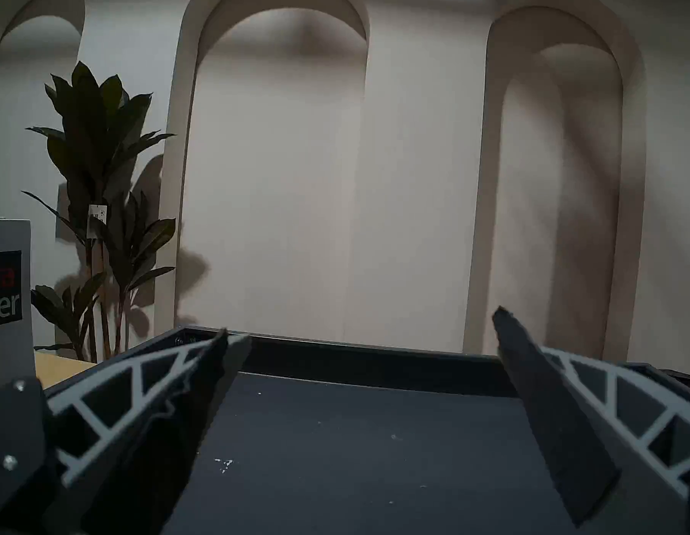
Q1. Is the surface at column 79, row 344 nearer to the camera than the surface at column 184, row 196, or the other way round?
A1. the surface at column 79, row 344

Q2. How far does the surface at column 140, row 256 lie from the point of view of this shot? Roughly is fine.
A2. approximately 1.5m

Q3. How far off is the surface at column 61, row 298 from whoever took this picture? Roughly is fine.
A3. approximately 1.5m

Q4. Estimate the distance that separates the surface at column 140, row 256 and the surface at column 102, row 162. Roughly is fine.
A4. approximately 0.4m

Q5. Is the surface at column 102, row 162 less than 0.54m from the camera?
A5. no

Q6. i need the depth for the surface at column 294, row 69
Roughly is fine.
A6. approximately 1.6m

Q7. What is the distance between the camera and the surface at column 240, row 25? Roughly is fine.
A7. approximately 1.6m

